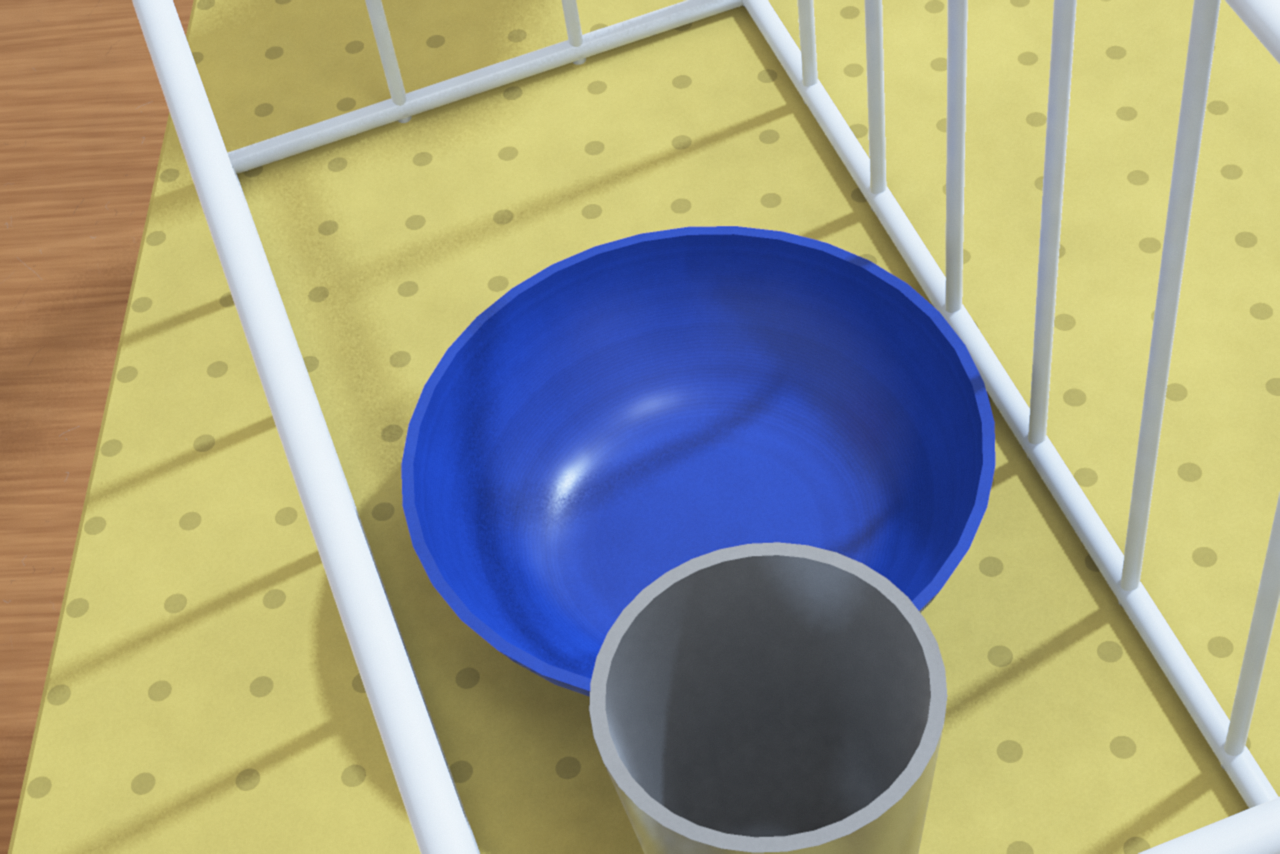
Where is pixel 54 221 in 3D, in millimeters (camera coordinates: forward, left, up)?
(1685, 462, 162)

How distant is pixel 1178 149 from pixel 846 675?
0.410 ft

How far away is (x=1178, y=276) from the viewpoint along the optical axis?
0.438 m

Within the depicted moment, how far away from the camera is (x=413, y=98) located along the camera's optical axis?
2.189 feet

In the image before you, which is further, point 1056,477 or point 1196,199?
point 1196,199

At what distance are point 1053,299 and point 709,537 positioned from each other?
109mm

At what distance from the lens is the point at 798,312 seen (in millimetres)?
572

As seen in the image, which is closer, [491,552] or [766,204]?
[491,552]

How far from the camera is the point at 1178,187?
0.418m

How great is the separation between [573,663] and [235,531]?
0.375 feet

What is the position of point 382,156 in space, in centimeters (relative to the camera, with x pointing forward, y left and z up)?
(66.4, 8.0, 8.4)

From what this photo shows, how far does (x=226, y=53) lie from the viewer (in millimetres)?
702

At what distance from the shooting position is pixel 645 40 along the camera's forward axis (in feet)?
2.244

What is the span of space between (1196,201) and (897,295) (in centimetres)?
11.9

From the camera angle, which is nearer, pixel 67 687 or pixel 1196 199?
pixel 67 687

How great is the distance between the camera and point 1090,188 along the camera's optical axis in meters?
0.624

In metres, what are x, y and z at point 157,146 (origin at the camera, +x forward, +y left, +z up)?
(1.726, 0.390, 0.227)

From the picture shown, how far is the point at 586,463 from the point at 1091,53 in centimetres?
21.5

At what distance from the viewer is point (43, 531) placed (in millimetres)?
1496

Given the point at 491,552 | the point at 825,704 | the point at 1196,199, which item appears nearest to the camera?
the point at 825,704

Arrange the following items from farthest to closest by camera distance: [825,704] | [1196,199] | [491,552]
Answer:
1. [1196,199]
2. [491,552]
3. [825,704]

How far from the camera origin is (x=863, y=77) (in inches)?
26.09

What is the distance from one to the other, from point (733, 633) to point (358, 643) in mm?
149
